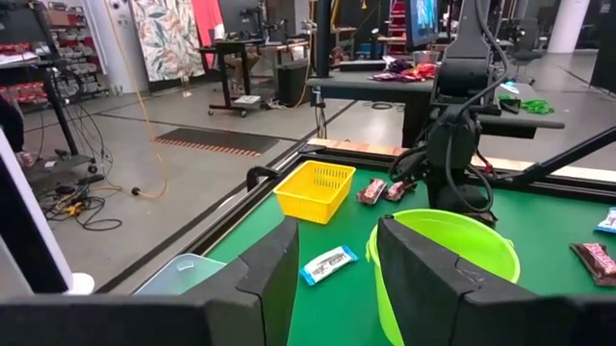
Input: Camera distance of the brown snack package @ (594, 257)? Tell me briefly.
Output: Looks like 17.2 inches.
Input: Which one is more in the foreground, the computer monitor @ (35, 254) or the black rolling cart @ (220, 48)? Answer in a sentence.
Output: The computer monitor is nearer.
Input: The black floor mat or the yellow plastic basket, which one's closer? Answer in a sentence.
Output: I'd say the yellow plastic basket.
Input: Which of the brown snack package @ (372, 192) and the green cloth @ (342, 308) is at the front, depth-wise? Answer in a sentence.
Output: The green cloth is the nearer one.
